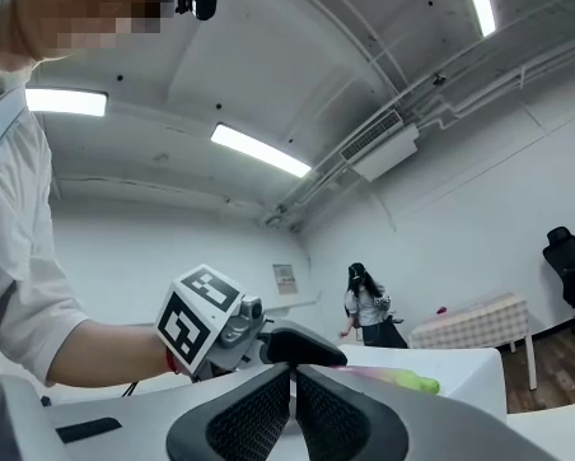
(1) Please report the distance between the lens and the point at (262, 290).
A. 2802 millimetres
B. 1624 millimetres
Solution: A.
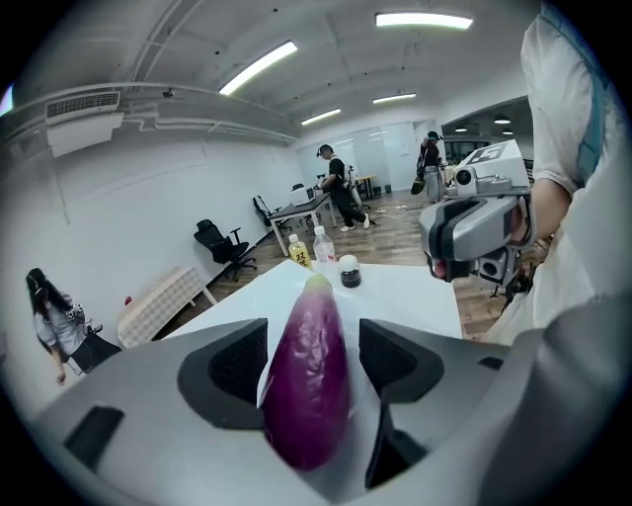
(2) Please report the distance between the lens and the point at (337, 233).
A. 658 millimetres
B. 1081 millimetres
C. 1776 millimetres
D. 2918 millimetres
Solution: D.
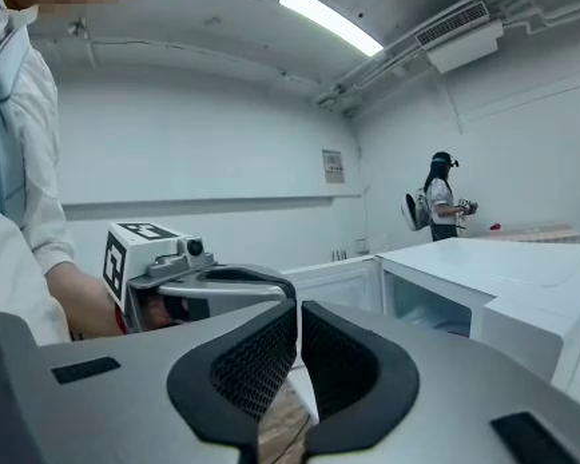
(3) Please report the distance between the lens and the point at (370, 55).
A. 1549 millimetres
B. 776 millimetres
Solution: A.
